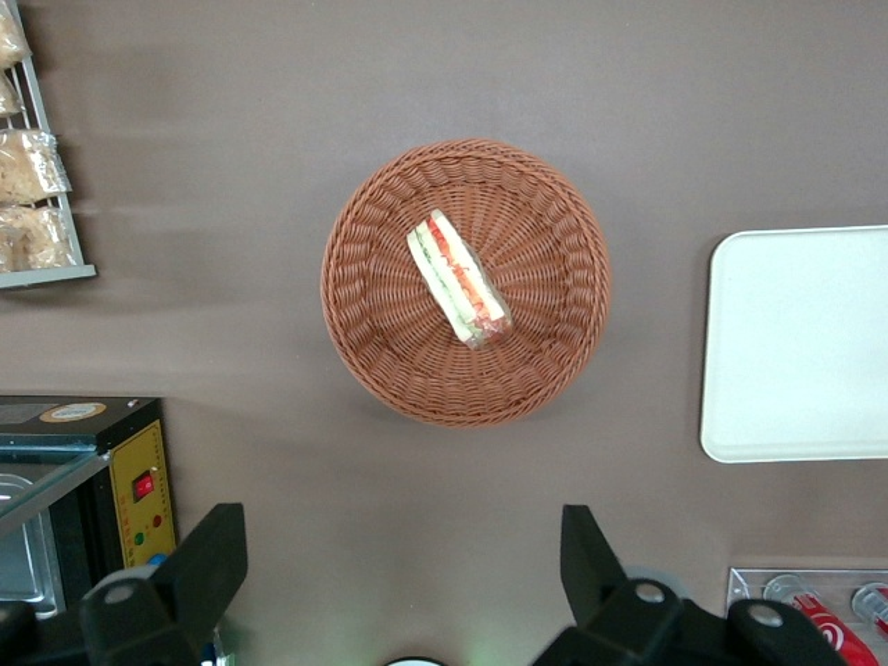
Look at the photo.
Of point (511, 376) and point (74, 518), point (74, 518) is higher.
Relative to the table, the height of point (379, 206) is 3.3 cm.
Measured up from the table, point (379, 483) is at 0.0 cm.
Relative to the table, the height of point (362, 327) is 2.6 cm.
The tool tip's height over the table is 45.3 cm.
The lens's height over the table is 60.1 cm.
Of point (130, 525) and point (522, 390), point (522, 390) is lower.
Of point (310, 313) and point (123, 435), point (123, 435) is higher.
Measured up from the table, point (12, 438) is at 12.4 cm.
